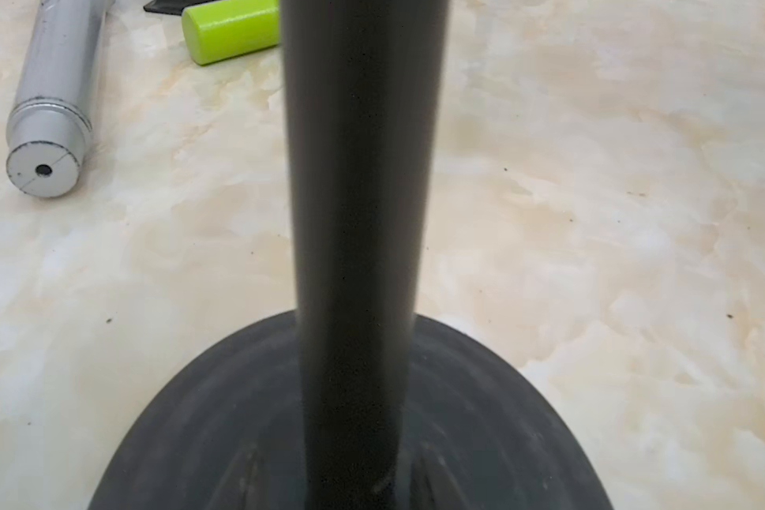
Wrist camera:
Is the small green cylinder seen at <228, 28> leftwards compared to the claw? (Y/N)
Y
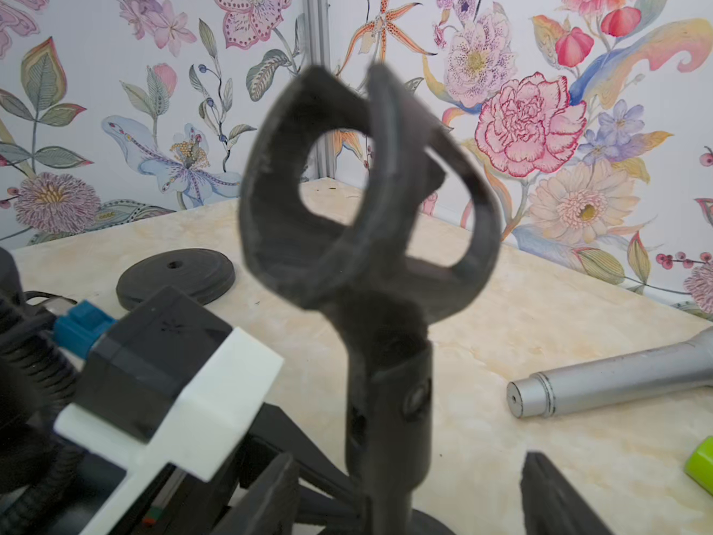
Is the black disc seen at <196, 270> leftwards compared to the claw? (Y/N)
Y
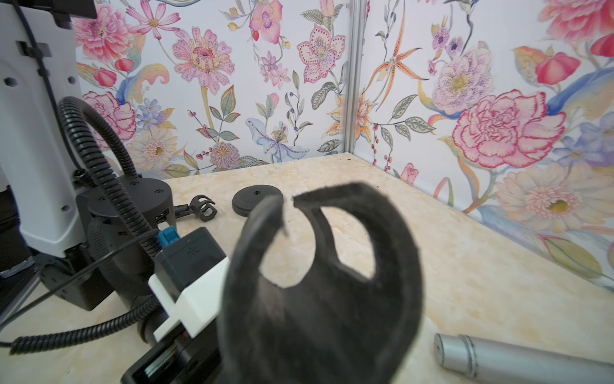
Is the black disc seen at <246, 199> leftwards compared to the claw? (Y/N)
Y
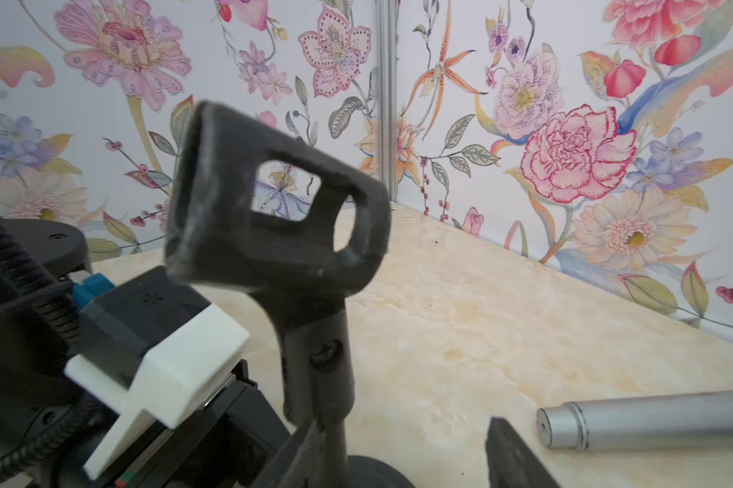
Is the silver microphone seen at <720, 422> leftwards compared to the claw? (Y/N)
N
